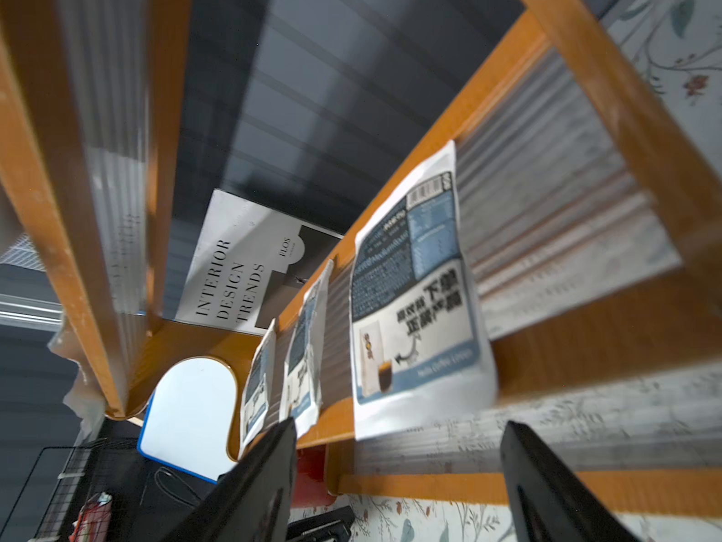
Question: Next: overall length of the white-backed pouch at <420, 352>. In centimetres, please.
Answer: 12.0

